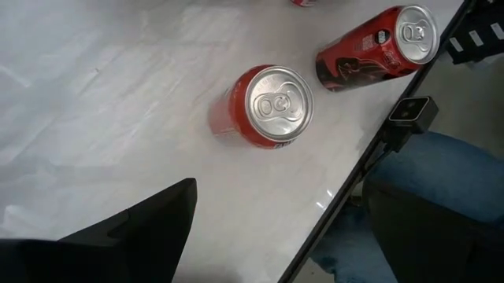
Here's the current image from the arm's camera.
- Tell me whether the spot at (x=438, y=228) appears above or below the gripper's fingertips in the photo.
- Below
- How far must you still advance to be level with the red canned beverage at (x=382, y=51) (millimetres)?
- Around 147 millimetres
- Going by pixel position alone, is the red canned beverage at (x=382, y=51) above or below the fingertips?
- Above
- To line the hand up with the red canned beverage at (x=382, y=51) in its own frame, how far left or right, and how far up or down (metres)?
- Right: 0.105 metres; up: 0.056 metres
